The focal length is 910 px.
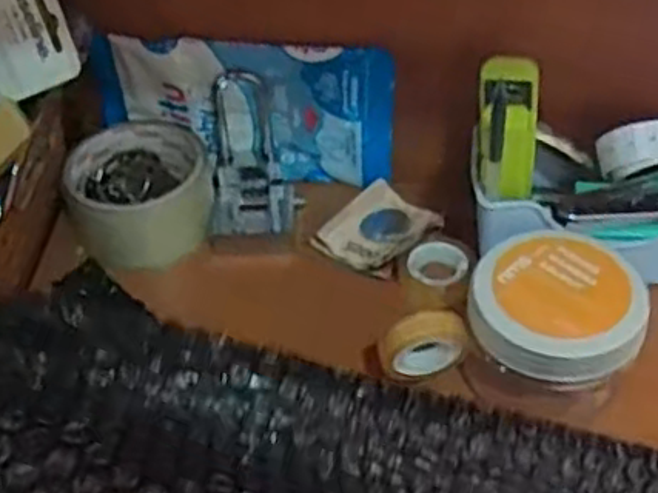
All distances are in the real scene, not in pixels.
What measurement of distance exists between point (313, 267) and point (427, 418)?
0.676 feet

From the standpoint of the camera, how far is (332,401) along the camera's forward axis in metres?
0.366

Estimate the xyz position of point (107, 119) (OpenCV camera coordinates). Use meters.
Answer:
(-0.140, -0.080, 0.591)

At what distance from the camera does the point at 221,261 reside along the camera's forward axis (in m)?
0.566

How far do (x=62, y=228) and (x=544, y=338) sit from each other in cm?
32.2

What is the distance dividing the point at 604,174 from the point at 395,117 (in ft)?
0.434

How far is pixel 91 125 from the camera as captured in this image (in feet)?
1.918

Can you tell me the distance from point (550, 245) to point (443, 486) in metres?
0.164

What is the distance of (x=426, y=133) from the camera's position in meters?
0.575

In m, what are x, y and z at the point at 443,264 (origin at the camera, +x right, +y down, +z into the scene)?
(0.069, 0.011, 0.550)

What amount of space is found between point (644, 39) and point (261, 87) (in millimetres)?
229

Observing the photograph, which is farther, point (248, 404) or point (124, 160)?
point (124, 160)

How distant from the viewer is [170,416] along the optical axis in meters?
0.347

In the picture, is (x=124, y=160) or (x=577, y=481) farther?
(x=124, y=160)

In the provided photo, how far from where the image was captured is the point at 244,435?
0.352 meters

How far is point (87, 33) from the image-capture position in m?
0.536

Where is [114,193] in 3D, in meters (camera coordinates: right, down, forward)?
(-0.132, -0.033, 0.577)

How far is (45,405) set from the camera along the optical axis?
0.318 metres

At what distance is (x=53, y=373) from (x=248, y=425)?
0.249 ft

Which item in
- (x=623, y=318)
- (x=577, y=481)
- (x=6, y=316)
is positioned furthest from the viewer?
(x=623, y=318)

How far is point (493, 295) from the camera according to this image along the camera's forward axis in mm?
450

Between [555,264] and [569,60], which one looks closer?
[555,264]

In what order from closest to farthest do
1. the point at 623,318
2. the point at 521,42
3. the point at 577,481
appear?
1. the point at 577,481
2. the point at 623,318
3. the point at 521,42
